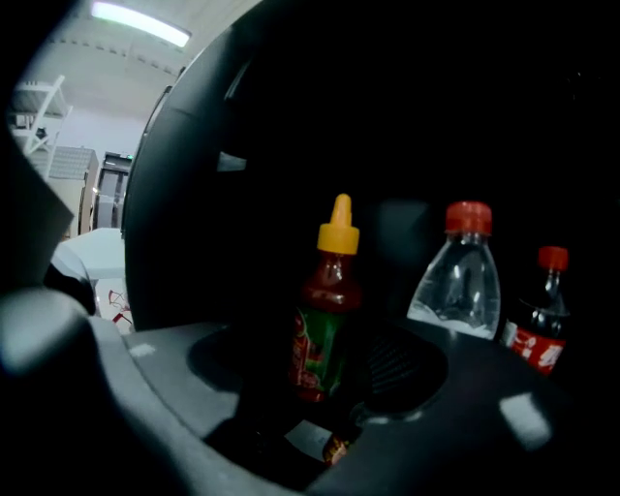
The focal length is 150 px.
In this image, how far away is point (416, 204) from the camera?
0.787ft

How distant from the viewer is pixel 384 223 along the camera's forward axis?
0.884 feet

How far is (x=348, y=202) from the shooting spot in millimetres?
118

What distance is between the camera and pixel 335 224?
10.4 cm

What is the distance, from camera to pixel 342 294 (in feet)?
0.291

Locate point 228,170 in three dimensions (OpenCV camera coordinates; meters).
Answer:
(-0.063, -0.054, 0.094)

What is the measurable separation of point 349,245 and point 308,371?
3.79 inches

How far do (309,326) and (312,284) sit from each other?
2.8 centimetres

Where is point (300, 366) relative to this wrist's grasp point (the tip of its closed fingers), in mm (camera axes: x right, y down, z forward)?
(-2, 37, -19)

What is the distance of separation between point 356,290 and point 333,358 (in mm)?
51

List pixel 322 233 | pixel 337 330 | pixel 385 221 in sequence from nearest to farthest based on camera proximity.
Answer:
1. pixel 337 330
2. pixel 322 233
3. pixel 385 221

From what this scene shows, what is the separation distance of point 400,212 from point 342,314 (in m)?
0.250

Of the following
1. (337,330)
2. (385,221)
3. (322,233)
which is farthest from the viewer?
(385,221)

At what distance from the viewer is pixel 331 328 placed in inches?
3.28

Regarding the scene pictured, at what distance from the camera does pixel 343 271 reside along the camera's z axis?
0.104m

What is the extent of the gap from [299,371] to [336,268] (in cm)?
8.3

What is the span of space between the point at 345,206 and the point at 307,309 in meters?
0.082

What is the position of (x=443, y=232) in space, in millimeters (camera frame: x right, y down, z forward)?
(243, -21, 218)

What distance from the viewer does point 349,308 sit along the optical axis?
0.087 meters

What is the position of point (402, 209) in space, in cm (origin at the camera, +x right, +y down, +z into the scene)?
(17.3, -6.5, 25.3)

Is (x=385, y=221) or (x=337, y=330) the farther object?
(x=385, y=221)

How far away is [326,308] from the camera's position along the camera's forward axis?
0.086m

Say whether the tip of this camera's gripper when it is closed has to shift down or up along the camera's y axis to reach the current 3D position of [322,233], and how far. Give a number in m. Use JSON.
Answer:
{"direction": "up", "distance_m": 0.061}

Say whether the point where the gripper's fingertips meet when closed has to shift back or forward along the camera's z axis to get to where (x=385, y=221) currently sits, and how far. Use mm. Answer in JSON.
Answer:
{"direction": "forward", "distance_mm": 162}

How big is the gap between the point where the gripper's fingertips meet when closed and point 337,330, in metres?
0.032

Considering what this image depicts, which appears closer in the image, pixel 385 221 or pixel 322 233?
pixel 322 233
